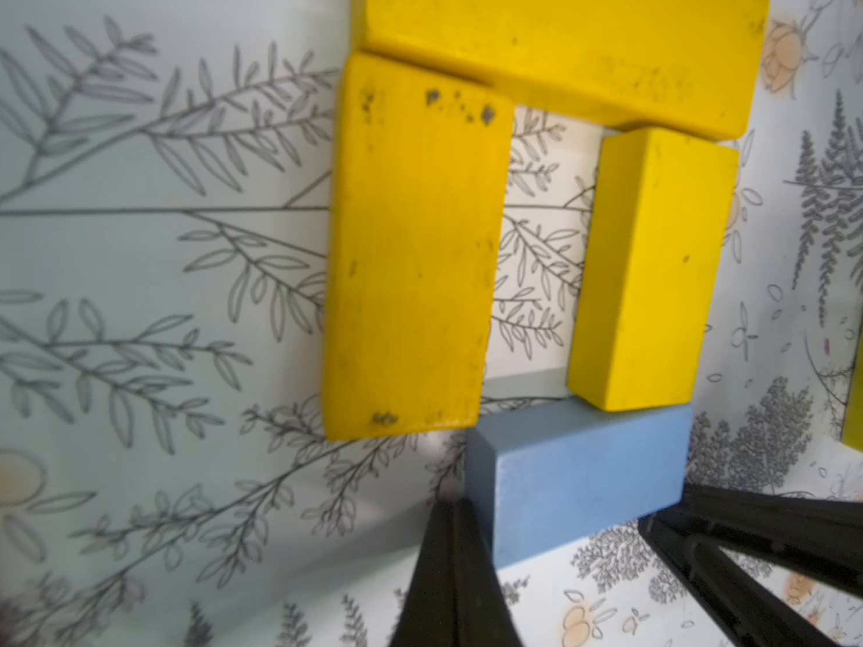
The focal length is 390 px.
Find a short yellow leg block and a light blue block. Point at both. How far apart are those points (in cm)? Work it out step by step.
Short yellow leg block: at (667, 175), depth ≈ 8.5 cm
Light blue block: at (574, 469), depth ≈ 8.9 cm
Gap across the image ≈ 6.4 cm
Depth gap = 8.9 - 8.5 = 0.4 cm
Distance = sqrt(gap across the image^2 + depth gap^2) = sqrt(6.4^2 + 0.4^2) = 6.4 cm
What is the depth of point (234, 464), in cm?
7.5
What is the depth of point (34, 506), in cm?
6.4
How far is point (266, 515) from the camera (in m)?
0.08
